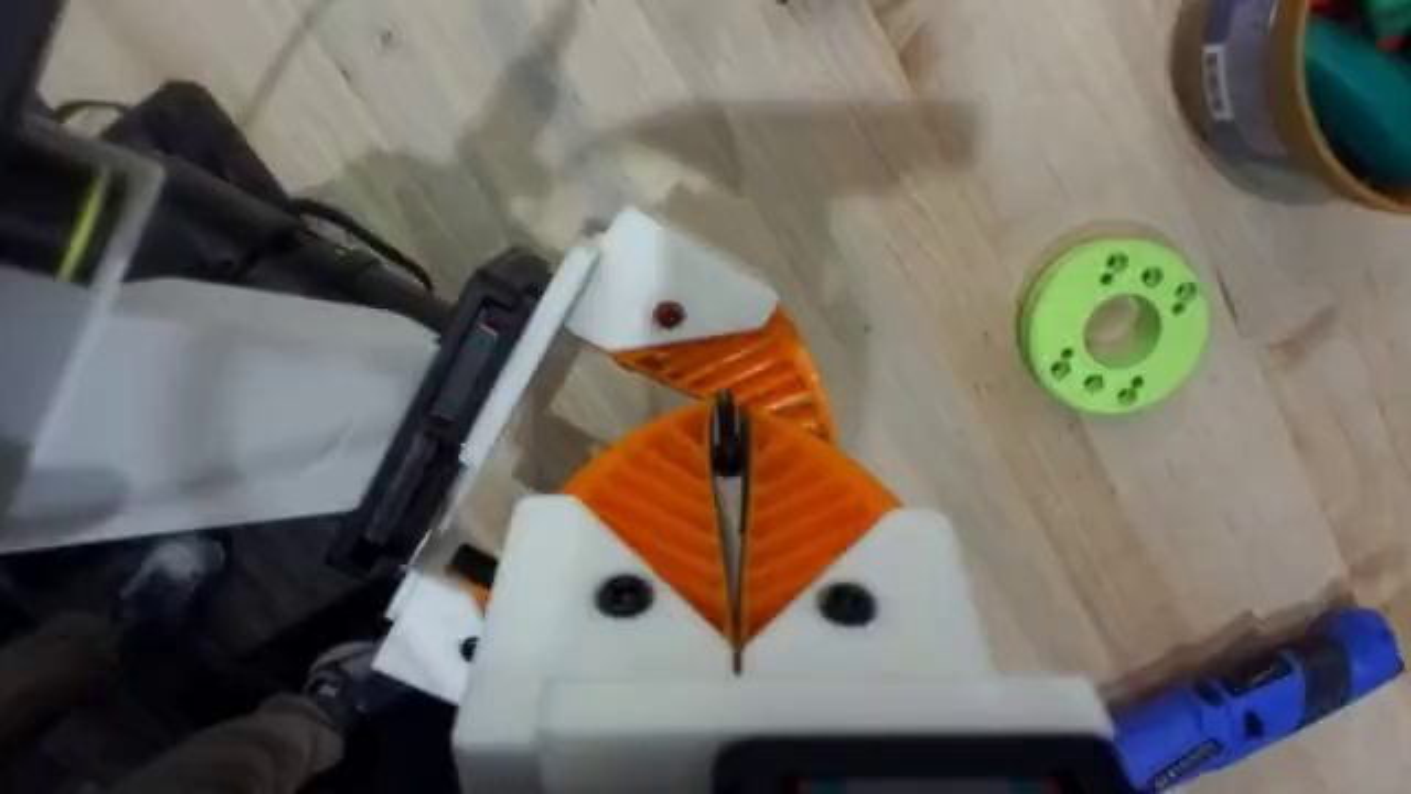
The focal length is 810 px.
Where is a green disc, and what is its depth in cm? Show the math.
Position in the image: (1114, 316)
Opposite edges: (1019, 326), (1207, 326)
Size in pixels = 1207 - 1019 = 188 px
Actual size ~ 9.0 cm
Distance from the camera = focal length * actual size / size in pixels = 810 * 9.0 / 188 = 38.8 cm
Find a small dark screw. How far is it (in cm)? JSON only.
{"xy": [625, 594], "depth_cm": 14.1}
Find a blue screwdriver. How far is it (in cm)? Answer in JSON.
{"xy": [1218, 717], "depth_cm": 44.0}
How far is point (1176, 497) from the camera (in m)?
0.443
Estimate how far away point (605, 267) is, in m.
0.228
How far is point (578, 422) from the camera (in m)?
0.434
